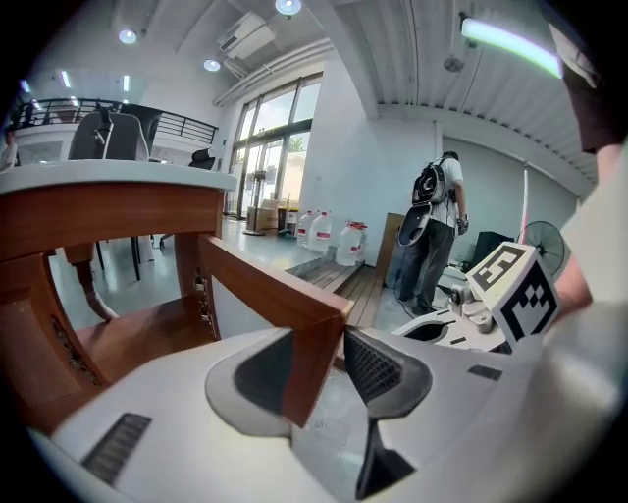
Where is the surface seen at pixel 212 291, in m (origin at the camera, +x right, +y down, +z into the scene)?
(-0.171, 0.061, 0.216)

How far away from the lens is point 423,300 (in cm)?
118.0

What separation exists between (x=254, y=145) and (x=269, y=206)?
7.934 feet

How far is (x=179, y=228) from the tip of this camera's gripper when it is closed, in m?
0.246

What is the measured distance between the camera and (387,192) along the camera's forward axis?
211.1cm

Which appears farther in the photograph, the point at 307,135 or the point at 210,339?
the point at 307,135

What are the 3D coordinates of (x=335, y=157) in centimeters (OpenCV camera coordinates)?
(36.3, -176.7, 241.5)

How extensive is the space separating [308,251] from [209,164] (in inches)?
62.69

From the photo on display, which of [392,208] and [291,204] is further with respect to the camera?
[291,204]

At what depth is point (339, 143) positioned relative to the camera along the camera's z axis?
2.343 metres

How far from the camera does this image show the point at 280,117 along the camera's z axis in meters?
3.152

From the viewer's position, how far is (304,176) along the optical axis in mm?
2734

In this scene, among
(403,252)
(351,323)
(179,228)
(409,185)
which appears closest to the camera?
(179,228)

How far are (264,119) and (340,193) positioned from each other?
369.5 cm

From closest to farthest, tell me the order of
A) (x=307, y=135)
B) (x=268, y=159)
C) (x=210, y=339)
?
(x=210, y=339)
(x=307, y=135)
(x=268, y=159)

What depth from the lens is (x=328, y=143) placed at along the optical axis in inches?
95.85

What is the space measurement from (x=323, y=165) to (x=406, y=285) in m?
2.430

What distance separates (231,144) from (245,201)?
2.334m

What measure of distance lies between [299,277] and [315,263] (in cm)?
32.2

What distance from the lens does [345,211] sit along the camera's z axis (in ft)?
8.085

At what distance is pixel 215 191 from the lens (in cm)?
21.4

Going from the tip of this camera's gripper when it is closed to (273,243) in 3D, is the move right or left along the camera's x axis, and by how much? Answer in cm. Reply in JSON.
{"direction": "left", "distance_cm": 58.2}

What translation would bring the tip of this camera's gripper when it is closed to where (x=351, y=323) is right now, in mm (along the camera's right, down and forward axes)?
(227, 391, 780)

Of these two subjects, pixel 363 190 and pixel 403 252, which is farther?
pixel 363 190

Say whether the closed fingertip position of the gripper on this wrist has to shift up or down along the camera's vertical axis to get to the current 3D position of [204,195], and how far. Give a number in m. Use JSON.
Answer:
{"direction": "up", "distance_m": 0.149}

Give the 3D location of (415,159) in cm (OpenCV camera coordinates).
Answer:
(156.1, -147.9, 182.1)

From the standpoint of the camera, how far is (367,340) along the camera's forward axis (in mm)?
74
